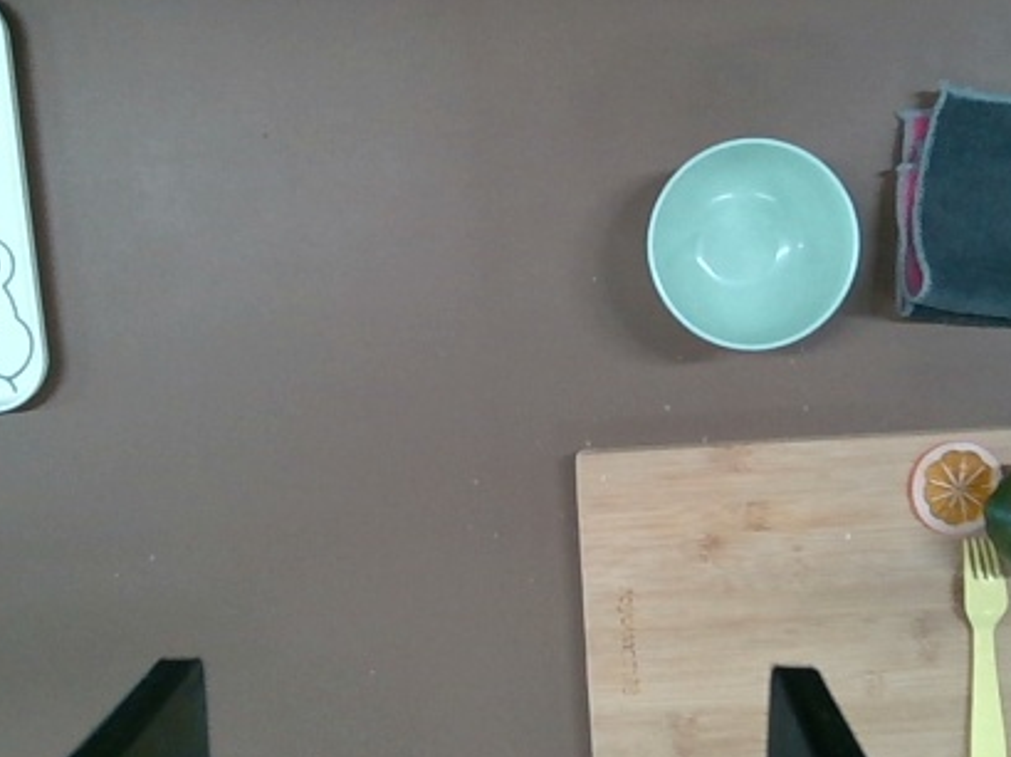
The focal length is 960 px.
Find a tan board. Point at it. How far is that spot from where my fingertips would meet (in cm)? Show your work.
Where the fingertips would meet: pixel (496, 689), depth ≈ 16.4 cm
Tan board: pixel (737, 560), depth ≈ 59.2 cm
Ahead = object depth - fingertip depth = 59.2 - 16.4 = 42.8 cm
Right of the fingertips ≈ 12.1 cm
Down from the fingertips ≈ 7.6 cm
Distance = sqrt(ahead^2 + right^2 + down^2) = sqrt(42.8^2 + 12.1^2 + 7.6^2) = 45.1 cm
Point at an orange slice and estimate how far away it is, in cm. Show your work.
Pixel: (957, 473)
Edge pixels: (935, 530), (968, 442)
Apparent size = sqrt((968 - 935)^2 + (530 - 442)^2) = 94 px
True size ≈ 5.7 cm
Distance from the camera = focal length * true size / apparent size = 960 * 5.7 / 94 = 58.2 cm
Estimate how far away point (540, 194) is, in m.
0.595
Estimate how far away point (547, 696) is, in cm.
61.6
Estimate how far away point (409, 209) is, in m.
0.597
